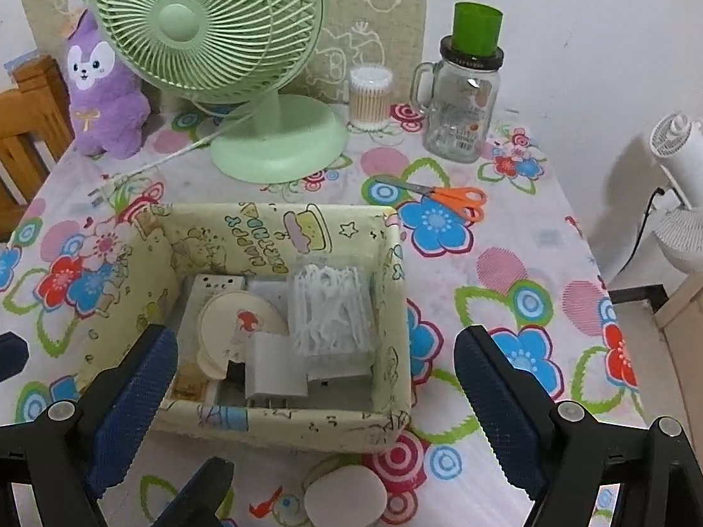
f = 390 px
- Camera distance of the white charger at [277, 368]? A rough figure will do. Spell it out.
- Twenty-six centimetres.
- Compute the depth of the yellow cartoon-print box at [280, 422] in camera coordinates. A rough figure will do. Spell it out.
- Eighteen centimetres.
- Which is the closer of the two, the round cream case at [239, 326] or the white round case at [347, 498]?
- The white round case.
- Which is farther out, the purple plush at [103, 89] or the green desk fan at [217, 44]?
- The purple plush.
